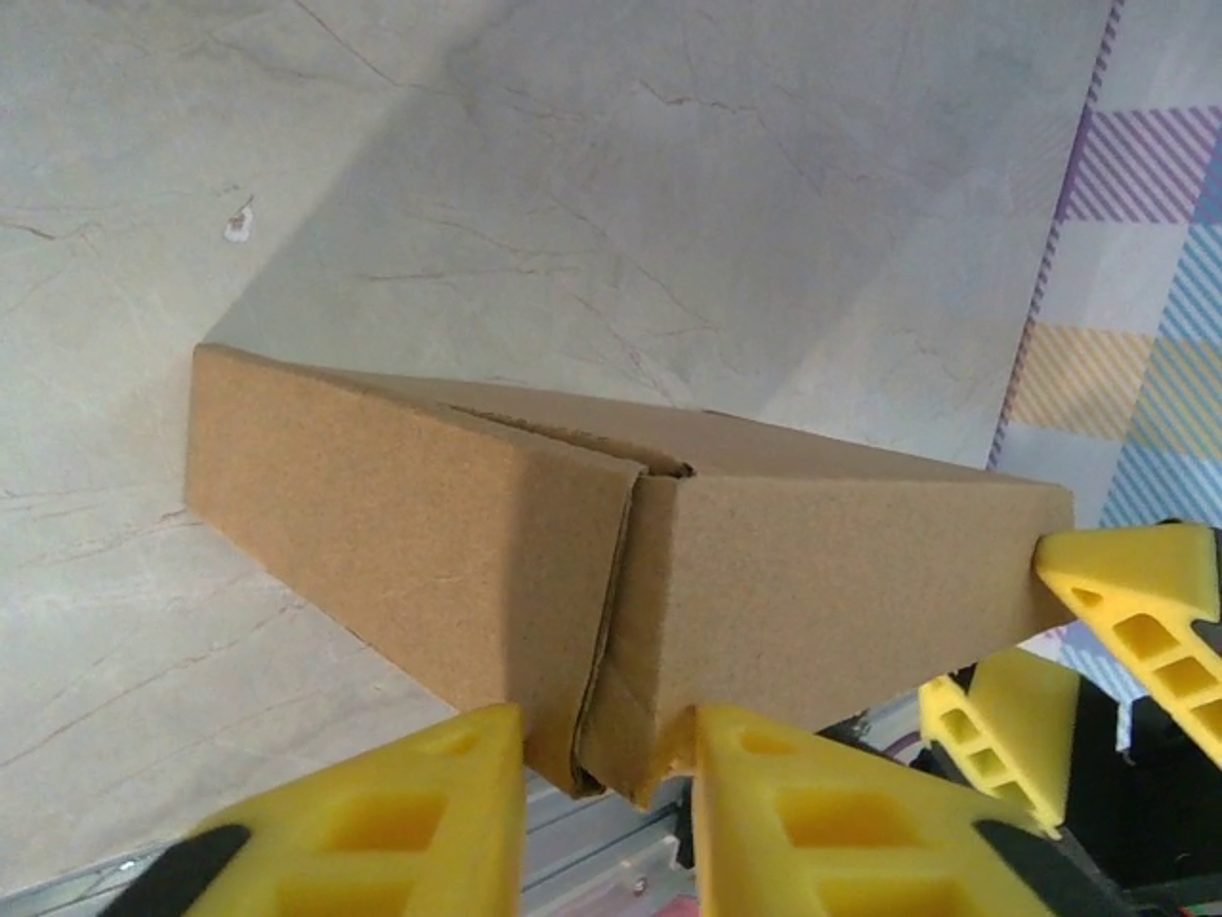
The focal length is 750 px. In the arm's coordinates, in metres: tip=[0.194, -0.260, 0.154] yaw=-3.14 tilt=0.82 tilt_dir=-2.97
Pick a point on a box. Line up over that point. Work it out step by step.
Box: pixel (573, 535)
Spot straight below the gripper: (583, 730)
Offset right in the picture ≈ 0.003 m
Offset up in the picture ≈ 0.024 m
Picture right, in the arm's axes = (cos(yaw), sin(yaw)) = (cos(-3.14), sin(-3.14)) = (-1.000, -0.002)
Picture up, in the arm's axes = (-sin(yaw), cos(yaw)) = (0.002, -1.000)
Move = offset right × picture right + offset up × picture up = 0.003 × (-1.000, -0.002) + 0.024 × (0.002, -1.000) = (-0.003, -0.024) m
New position = tip + move = (0.194, -0.260) + (-0.003, -0.024) = (0.191, -0.284) m
Distance to move = √((-0.003)² + (-0.024)²) = 0.024 m
Lined up before moving (within 0.02 m)? 0.024 ≥ 0.02, so no
